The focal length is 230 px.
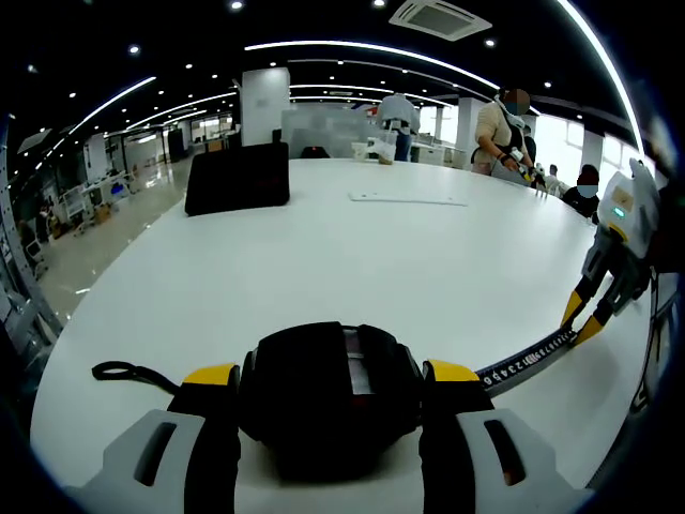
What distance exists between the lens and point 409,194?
1.796 feet

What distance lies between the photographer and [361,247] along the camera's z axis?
31.5 centimetres

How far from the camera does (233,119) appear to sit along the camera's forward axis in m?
4.299

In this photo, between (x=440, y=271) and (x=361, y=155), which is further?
(x=361, y=155)

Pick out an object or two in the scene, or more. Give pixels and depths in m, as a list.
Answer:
- case (326, 396): 0.064 m

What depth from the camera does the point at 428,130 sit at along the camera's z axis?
17.448 feet

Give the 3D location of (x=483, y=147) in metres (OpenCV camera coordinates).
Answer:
(0.990, -0.754, 1.152)

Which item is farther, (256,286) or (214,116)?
(214,116)

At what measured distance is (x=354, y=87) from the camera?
4.944m

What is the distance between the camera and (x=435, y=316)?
210 millimetres

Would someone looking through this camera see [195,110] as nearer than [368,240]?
No

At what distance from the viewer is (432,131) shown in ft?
17.386

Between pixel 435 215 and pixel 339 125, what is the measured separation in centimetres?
88.7

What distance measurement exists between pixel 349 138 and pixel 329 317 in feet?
3.638

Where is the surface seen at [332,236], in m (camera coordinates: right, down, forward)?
(-0.006, -0.035, 0.343)

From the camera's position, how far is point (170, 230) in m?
0.355

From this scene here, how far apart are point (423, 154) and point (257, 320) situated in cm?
368.5

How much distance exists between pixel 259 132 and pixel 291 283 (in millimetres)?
5105
